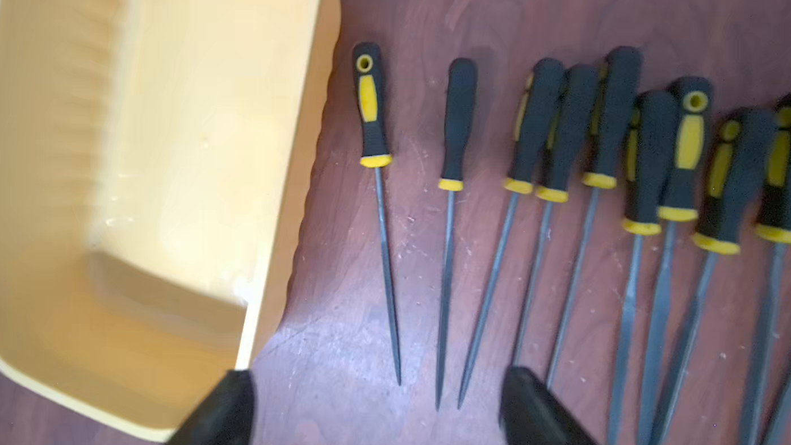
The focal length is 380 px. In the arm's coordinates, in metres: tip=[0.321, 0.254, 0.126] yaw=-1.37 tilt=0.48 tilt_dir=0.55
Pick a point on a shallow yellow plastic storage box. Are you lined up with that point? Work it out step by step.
Shallow yellow plastic storage box: pixel (162, 29)
Where the gripper would land: (420, 275)
Error right in the image ≈ -0.154 m
Error up in the image ≈ 0.130 m
Image right, in the arm's axes = (cos(yaw), sin(yaw)) = (cos(-1.37), sin(-1.37)) = (0.199, -0.980)
Image up, in the arm's axes = (-sin(yaw), cos(yaw)) = (0.980, 0.199)
Move = error right * image right + error up * image up = -0.154 * (0.199, -0.980) + 0.130 * (0.980, 0.199) = (0.097, 0.177) m
Target = tip + move = (0.321, 0.254) + (0.097, 0.177) = (0.418, 0.431) m
Length of the move = sqrt(0.097^2 + 0.177^2) = 0.202 m
Lined up (within 0.02 m)? 0.202 >= 0.02, so no
